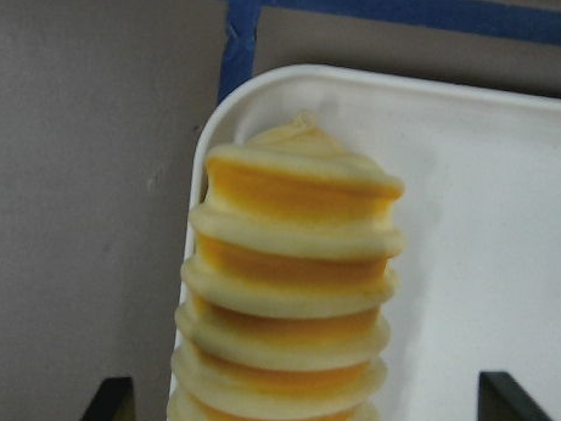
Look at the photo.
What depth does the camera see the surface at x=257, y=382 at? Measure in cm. Maybe 16.0 centimeters.
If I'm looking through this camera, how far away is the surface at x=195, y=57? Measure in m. 0.173 meters or so.
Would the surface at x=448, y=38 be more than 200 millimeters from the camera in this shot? no
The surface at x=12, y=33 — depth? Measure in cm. I'd estimate 17.0 centimeters.
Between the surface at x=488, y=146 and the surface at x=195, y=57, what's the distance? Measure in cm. Looks like 9.8 centimeters.
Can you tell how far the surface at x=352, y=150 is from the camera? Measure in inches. Somewhere near 7.1 inches.
